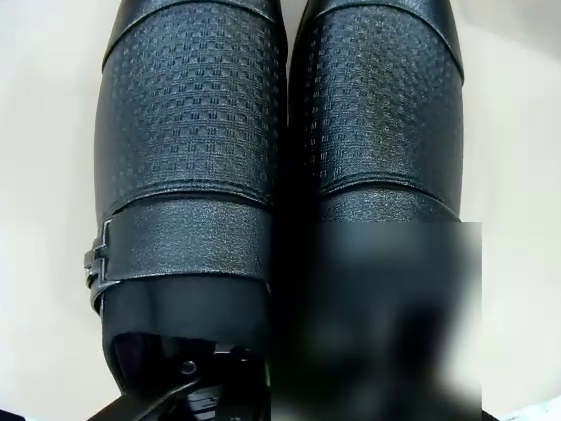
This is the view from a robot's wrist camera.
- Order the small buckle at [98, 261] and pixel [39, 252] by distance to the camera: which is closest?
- The small buckle at [98, 261]
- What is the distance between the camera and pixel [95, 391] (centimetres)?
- 22 centimetres
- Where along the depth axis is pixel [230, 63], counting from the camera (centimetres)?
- 12 centimetres
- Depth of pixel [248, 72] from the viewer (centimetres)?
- 12 centimetres
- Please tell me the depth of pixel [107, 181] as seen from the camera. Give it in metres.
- 0.12 metres
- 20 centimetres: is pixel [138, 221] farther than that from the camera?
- Nope
